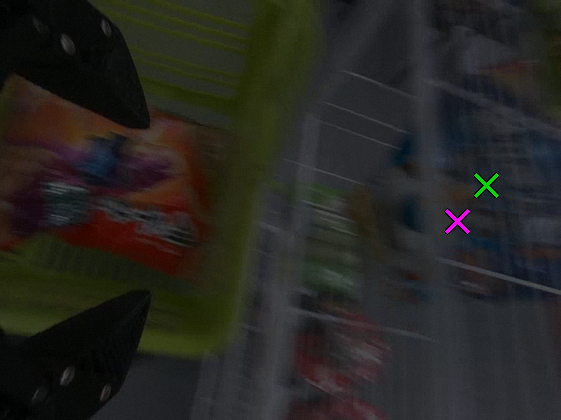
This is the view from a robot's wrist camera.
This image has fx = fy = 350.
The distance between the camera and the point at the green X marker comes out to 14.9 inches.
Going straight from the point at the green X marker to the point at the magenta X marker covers 2.0 inches.
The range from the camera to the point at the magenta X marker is 15.4 inches.
